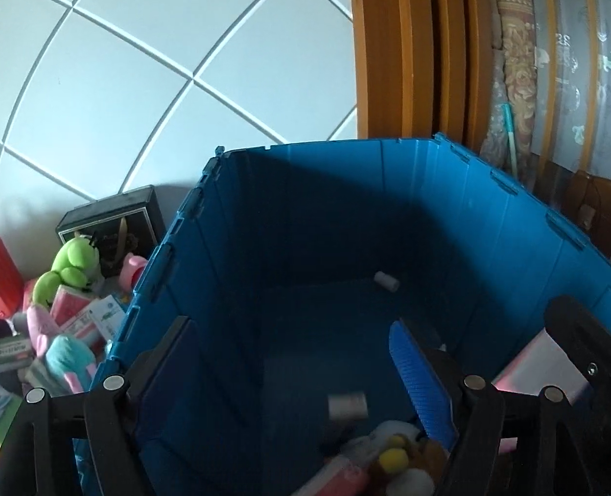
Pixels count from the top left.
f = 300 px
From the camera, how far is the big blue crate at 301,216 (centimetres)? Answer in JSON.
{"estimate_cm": 55.1}
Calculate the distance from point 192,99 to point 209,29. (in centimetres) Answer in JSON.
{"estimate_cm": 19.1}
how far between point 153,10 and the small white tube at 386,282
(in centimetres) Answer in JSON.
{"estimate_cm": 83.9}
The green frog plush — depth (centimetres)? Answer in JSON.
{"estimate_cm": 50.0}
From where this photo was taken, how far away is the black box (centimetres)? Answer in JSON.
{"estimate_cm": 60.8}
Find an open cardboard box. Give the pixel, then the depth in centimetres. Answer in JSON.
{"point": null, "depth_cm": null}
